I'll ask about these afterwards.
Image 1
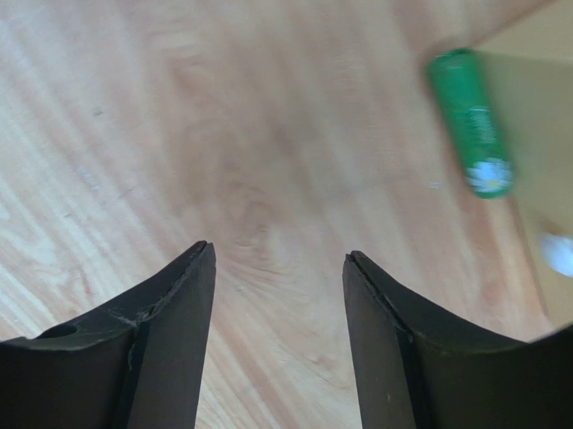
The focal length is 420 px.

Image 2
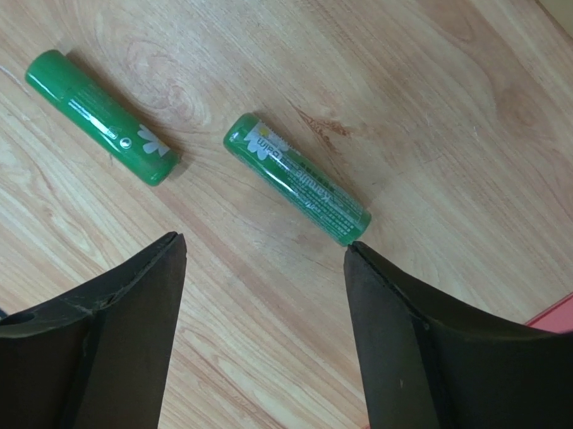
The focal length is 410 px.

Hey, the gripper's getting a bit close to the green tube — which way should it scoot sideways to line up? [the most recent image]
Left.
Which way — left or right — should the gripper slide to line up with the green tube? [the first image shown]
Right.
